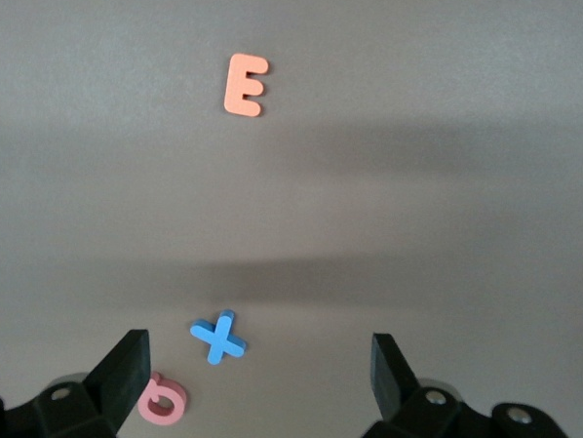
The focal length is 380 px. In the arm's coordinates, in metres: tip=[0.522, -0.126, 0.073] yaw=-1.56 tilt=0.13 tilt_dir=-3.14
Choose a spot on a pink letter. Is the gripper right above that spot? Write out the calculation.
Pink letter: pixel (244, 64)
Where the gripper would land: (268, 277)
Gap right in the image ≈ -0.010 m
Gap up in the image ≈ 0.127 m
Image right, in the arm's axes = (cos(yaw), sin(yaw)) = (cos(-1.56), sin(-1.56)) = (0.011, -1.000)
Image up, in the arm's axes = (-sin(yaw), cos(yaw)) = (1.000, 0.011)
Move = gap right * image right + gap up * image up = -0.010 * (0.011, -1.000) + 0.127 * (1.000, 0.011) = (0.127, 0.011) m
Target = tip + move = (0.522, -0.126) + (0.127, 0.011) = (0.649, -0.115) m
Length of the move = sqrt(0.127^2 + 0.011^2) = 0.127 m
Lined up (within 0.02 m)? 0.127 >= 0.02, so no
